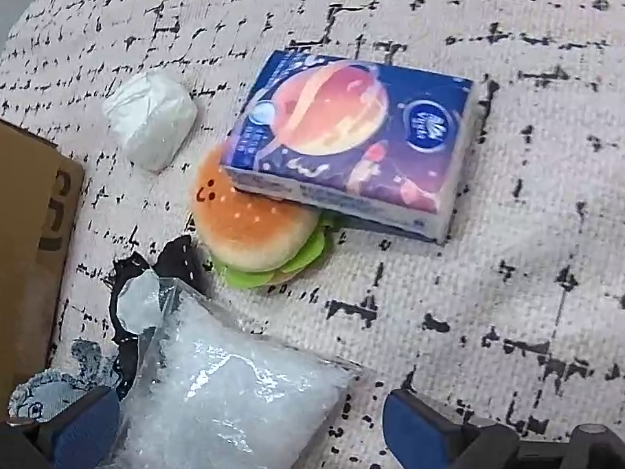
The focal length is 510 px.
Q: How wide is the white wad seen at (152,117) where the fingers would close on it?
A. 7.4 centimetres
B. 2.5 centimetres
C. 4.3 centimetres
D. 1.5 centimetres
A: C.
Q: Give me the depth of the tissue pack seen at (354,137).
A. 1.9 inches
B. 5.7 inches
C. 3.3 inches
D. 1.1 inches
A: B.
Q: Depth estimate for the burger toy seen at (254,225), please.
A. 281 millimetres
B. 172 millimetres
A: B.
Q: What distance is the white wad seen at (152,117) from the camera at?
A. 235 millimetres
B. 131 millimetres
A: A.
